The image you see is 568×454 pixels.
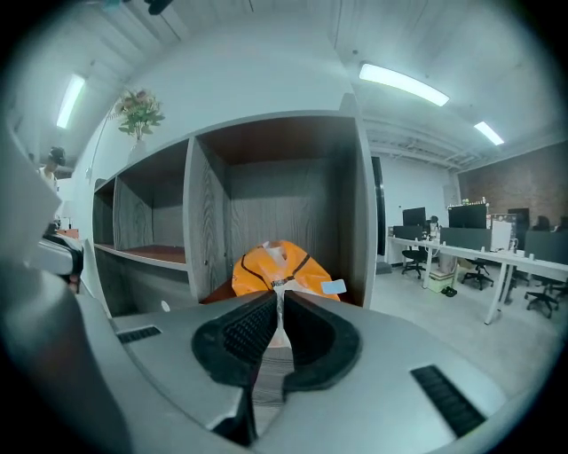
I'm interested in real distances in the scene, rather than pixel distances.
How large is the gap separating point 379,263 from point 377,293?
1.08 meters

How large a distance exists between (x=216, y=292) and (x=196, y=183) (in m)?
0.20

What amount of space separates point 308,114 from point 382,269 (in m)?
3.33

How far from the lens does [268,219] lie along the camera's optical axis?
0.29 meters

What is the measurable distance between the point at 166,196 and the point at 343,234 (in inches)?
19.36

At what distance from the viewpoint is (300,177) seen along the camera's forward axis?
0.28 metres

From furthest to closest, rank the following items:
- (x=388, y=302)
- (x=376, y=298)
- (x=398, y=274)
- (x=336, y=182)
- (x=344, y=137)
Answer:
(x=398, y=274)
(x=376, y=298)
(x=388, y=302)
(x=336, y=182)
(x=344, y=137)

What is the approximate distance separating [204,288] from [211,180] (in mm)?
196

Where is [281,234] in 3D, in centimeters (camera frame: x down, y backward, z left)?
(2.1, -29.1, 0.3)

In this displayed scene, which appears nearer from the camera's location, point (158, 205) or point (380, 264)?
point (158, 205)

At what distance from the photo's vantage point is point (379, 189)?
2719 millimetres

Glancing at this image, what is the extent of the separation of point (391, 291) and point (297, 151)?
2618mm

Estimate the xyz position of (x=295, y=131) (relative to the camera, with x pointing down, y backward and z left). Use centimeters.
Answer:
(-15.0, -19.0, -2.1)

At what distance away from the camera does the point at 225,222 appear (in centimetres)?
28.5

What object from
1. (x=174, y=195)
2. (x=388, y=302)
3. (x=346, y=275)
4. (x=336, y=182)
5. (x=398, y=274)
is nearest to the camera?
(x=346, y=275)

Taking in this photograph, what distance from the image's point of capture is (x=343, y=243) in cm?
24.7

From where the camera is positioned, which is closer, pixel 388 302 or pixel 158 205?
pixel 158 205

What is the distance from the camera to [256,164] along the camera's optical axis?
29.3 cm

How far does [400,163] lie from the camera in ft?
8.45

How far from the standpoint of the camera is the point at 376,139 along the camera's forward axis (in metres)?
2.30

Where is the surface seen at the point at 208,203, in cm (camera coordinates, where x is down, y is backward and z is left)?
(-3.9, -22.3, 13.6)

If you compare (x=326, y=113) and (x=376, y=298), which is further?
(x=376, y=298)

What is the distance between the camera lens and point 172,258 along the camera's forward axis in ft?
0.68
